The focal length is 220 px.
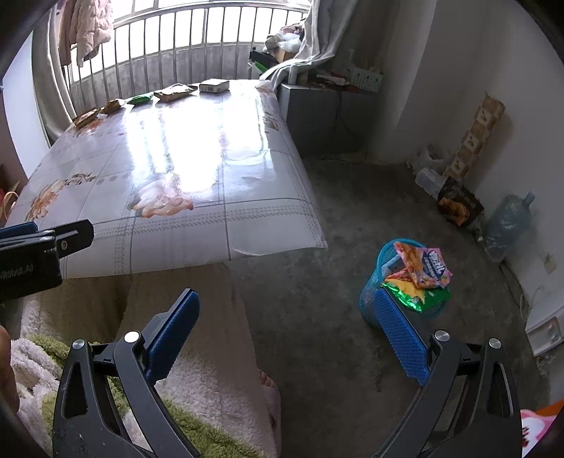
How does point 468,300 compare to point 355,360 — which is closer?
point 355,360

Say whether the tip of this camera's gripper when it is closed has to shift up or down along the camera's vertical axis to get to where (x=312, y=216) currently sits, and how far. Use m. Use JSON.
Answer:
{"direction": "up", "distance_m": 0.057}

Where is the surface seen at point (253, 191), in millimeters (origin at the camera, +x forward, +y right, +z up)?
(258, -40, 50)

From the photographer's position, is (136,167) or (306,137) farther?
(306,137)

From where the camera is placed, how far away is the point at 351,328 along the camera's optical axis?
2.085ft

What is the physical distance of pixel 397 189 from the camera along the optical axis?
1104mm

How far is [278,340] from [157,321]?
23.11 inches

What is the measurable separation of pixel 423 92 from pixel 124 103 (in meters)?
1.399

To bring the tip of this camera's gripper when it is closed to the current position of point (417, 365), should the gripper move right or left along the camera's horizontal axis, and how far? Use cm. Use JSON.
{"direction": "right", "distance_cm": 4.8}

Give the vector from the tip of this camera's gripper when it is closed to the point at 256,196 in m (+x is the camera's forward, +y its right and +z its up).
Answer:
(0.125, -0.038, 0.081)

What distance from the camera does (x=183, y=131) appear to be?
331 mm

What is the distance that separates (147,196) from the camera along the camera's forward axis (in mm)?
234

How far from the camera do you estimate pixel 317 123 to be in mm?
986

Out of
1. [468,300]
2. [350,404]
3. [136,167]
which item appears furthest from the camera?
[468,300]

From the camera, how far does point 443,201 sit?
1014 mm

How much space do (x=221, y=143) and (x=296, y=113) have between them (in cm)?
71.8

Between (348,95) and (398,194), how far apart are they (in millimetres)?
595

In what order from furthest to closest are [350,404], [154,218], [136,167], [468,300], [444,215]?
1. [444,215]
2. [468,300]
3. [350,404]
4. [136,167]
5. [154,218]

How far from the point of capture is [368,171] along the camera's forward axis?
1155 millimetres

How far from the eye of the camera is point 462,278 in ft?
2.658

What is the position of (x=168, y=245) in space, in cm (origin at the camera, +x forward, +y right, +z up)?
(20.1, -12.3, -1.2)

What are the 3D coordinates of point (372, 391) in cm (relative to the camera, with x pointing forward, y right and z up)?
(51.4, 27.0, -50.2)

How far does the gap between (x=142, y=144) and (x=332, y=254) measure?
692 millimetres

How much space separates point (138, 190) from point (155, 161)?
0.063 metres

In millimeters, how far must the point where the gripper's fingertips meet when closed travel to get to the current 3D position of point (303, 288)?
590

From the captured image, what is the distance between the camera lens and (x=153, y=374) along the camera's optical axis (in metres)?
0.053

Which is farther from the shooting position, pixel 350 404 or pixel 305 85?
pixel 305 85
